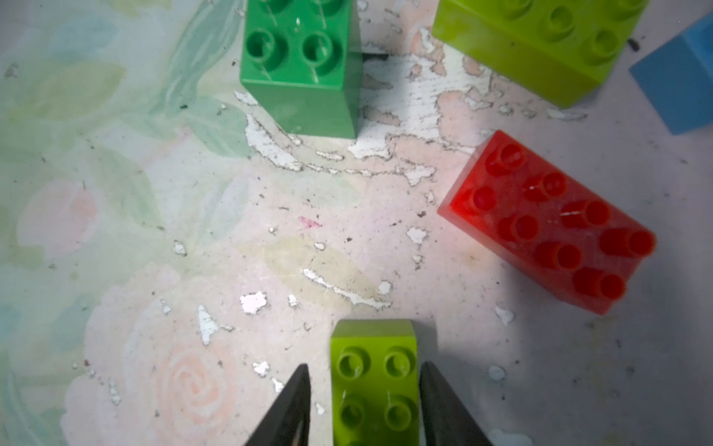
Placing cropped thumbnails of the lime brick @ x=372, y=347 and the green brick @ x=553, y=44 side by side in their original left-to-right order, which would be at the left end, the green brick @ x=553, y=44 or the lime brick @ x=372, y=347?
1: the lime brick
2: the green brick
1
In the camera view, which side of the green brick @ x=553, y=44, right or left, faces toward the gripper?
1: left
2: right
1
